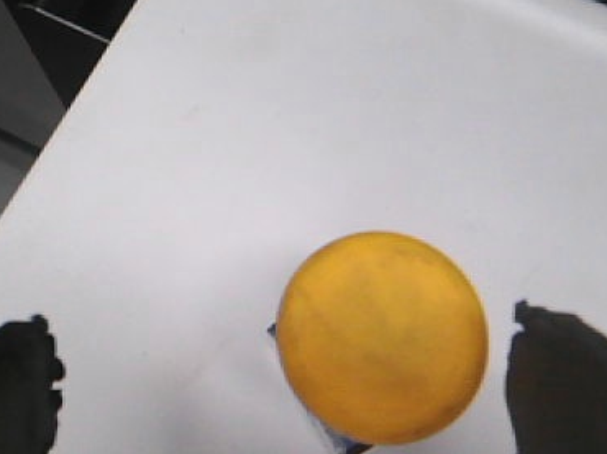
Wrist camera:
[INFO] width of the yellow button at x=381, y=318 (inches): 1.5
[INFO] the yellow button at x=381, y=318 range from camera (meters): 0.145
